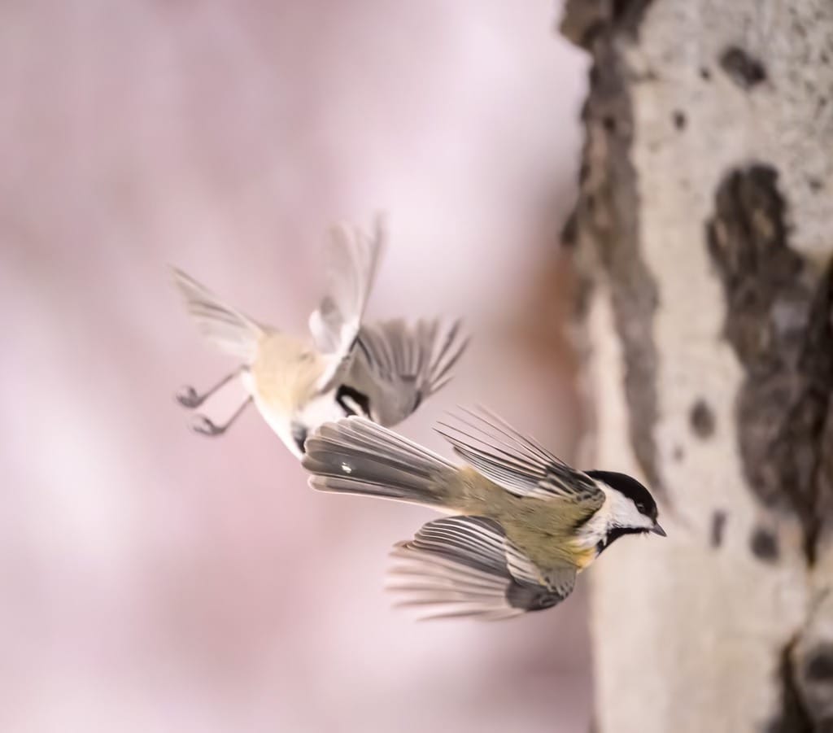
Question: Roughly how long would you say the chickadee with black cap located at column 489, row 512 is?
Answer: The object referred to as the chickadee with black cap located at column 489, row 512 is roughly 4.9 inches long.

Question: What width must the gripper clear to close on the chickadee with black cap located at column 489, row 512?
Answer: Edge to edge, the chickadee with black cap located at column 489, row 512 spans 2.6 inches.

